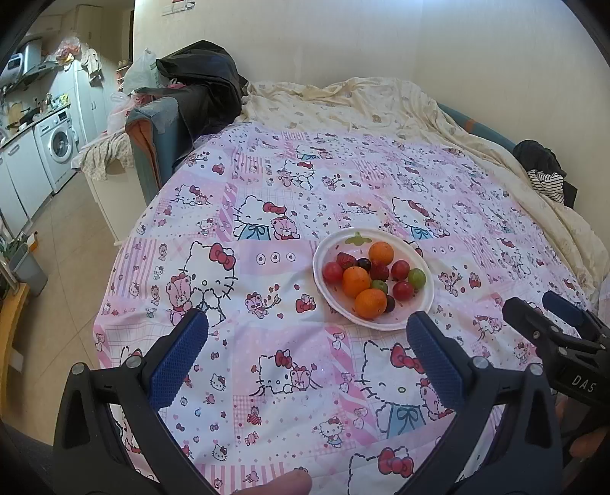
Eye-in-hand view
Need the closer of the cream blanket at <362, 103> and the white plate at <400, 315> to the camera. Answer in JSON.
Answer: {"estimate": "white plate"}
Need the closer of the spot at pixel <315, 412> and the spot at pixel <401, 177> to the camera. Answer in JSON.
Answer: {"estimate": "spot at pixel <315, 412>"}
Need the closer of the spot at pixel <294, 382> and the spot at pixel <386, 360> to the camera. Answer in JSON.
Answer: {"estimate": "spot at pixel <294, 382>"}
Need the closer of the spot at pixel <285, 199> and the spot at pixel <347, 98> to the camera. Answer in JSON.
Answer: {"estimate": "spot at pixel <285, 199>"}
